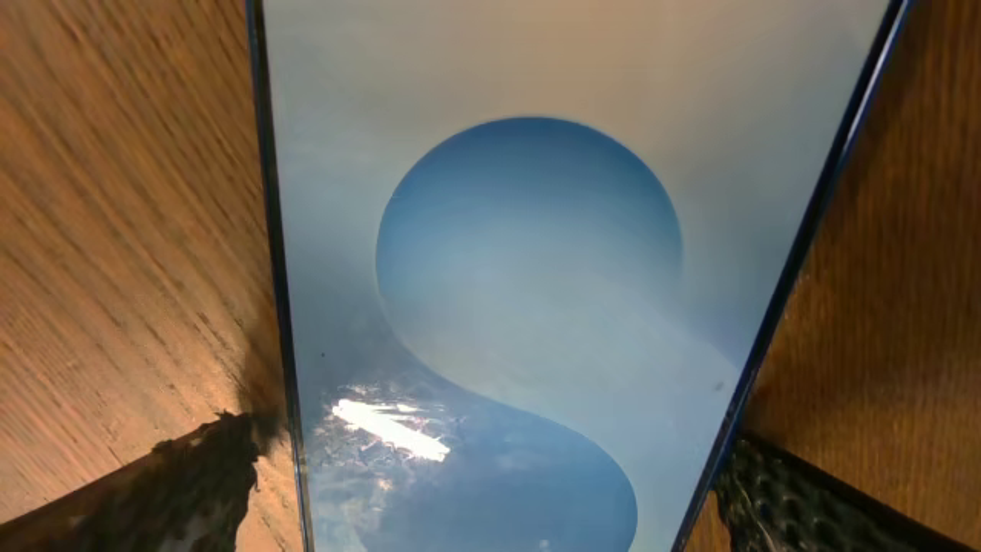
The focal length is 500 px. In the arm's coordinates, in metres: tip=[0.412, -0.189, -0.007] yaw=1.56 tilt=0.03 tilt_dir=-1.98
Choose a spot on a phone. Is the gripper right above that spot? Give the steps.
Phone: at (554, 161)
Spot straight below the gripper: (486, 453)
Offset right in the picture: about 0.009 m
Offset up in the picture: about 0.056 m
Picture right, in the arm's axes = (cos(yaw), sin(yaw)) = (cos(1.56), sin(1.56)) = (0.011, 1.000)
Picture up, in the arm's axes = (-sin(yaw), cos(yaw)) = (-1.000, 0.011)
Move = offset right * picture right + offset up * picture up = 0.009 * (0.011, 1.000) + 0.056 * (-1.000, 0.011) = (-0.056, 0.010) m
New position = tip + move = (0.412, -0.189) + (-0.056, 0.010) = (0.356, -0.179) m
Length of the move = sqrt((-0.056)^2 + 0.010^2) = 0.057 m
Lined up (within 0.02 m)? 0.057 >= 0.02, so no
